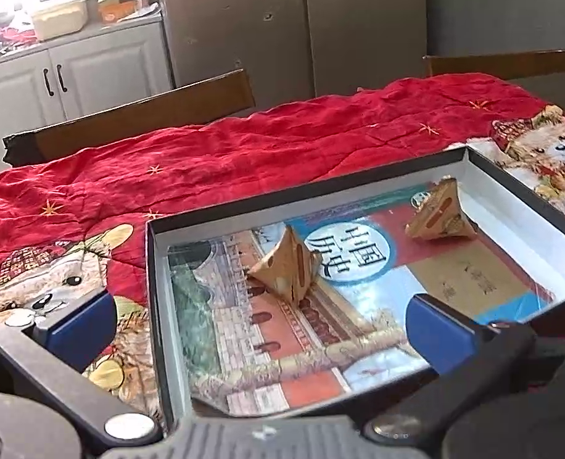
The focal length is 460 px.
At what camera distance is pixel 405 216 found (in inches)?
15.99

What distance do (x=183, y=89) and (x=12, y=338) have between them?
77.2 centimetres

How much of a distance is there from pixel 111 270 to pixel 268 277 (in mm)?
155

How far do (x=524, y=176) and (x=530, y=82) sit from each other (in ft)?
1.297

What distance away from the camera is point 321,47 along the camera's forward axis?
57.02 inches

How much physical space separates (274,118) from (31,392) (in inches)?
22.84

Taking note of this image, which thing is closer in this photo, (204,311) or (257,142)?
(204,311)

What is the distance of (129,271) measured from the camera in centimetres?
39.2

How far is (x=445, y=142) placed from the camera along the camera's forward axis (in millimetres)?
524

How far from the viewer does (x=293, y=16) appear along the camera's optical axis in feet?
4.499

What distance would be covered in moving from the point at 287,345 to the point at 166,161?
0.323m

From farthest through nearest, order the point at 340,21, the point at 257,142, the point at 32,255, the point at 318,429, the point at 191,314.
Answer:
the point at 340,21 > the point at 257,142 > the point at 32,255 > the point at 191,314 > the point at 318,429

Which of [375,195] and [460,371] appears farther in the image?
[375,195]

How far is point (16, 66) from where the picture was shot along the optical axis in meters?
1.496

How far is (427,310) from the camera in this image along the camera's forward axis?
0.415ft

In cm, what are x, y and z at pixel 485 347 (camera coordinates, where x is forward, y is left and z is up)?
(8.8, -4.3, -2.6)

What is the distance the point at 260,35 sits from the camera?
4.514ft

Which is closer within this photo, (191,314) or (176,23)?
(191,314)

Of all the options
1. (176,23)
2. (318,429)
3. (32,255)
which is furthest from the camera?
(176,23)

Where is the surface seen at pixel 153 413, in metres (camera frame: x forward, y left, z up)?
(0.274, 0.082, -0.121)

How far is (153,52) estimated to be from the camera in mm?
1635

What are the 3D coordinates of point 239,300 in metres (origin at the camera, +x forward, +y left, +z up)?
(0.344, 0.032, -0.054)

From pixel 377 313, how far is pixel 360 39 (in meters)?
1.361
